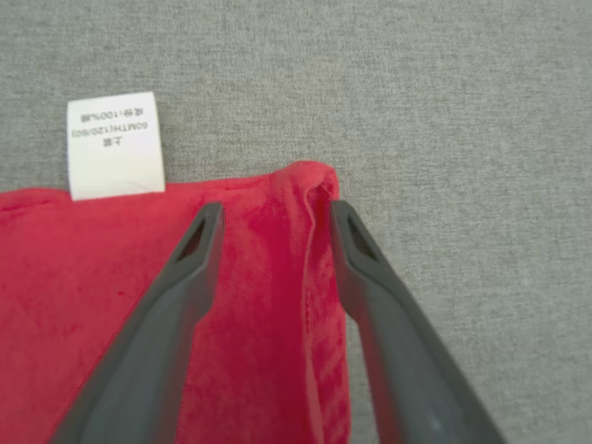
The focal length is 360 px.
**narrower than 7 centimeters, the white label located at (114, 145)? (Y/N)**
Y

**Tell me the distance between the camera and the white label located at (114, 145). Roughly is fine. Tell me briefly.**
Roughly 11 centimeters.

